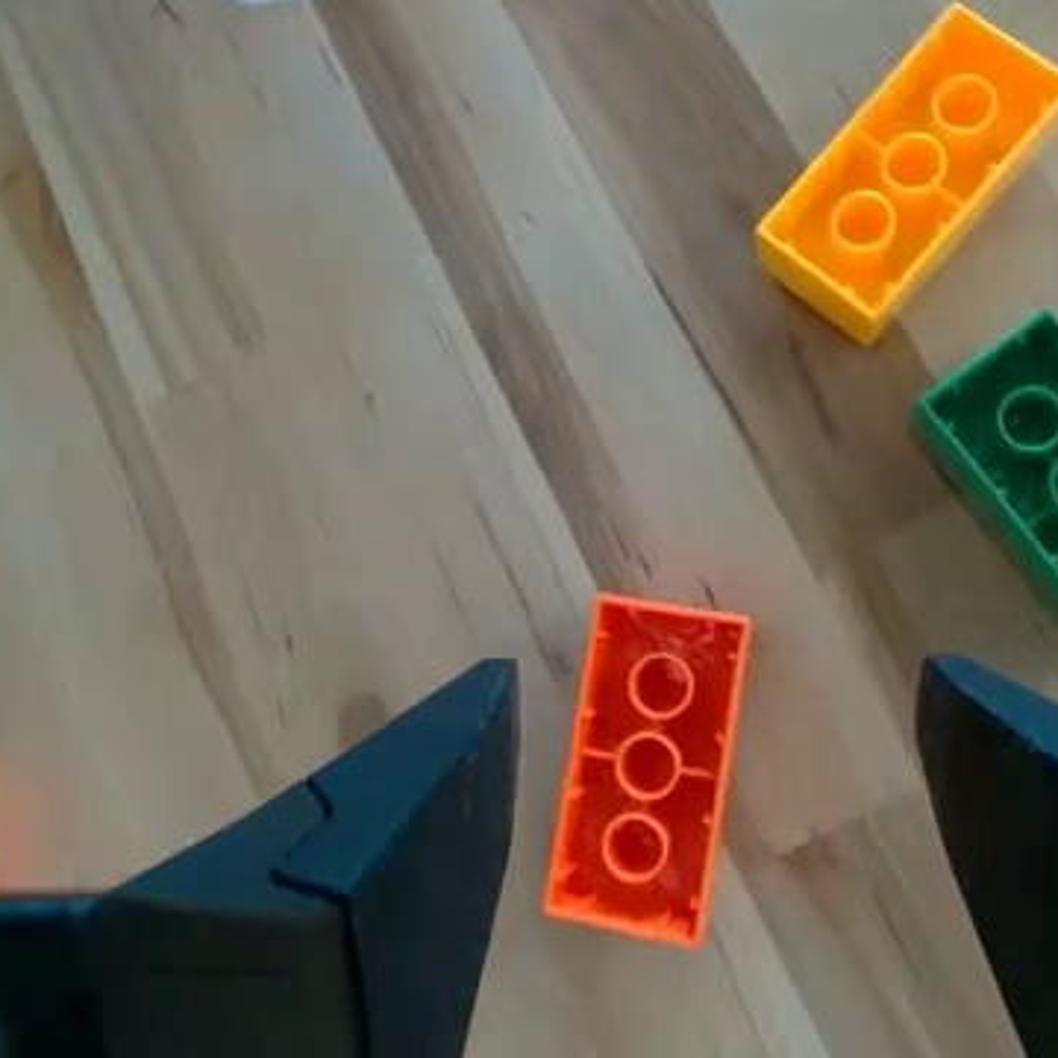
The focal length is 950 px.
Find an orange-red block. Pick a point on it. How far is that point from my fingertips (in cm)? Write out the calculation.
Where the fingertips would meet: pixel (728, 695), depth ≈ 10.9 cm
Orange-red block: pixel (645, 771), depth ≈ 19.3 cm
Forward = object depth − fingertip depth = 19.3 − 10.9 = 8.4 cm
Right of the fingertips ≈ -0.9 cm
Down from the fingertips ≈ 3.0 cm
Straight-line distance = √(forward² + right² + down²) = √(8.4² + (-0.9)² + 3.0²) = 9.0 cm
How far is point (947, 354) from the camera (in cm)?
21.0
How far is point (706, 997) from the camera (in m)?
0.200
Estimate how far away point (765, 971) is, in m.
0.199
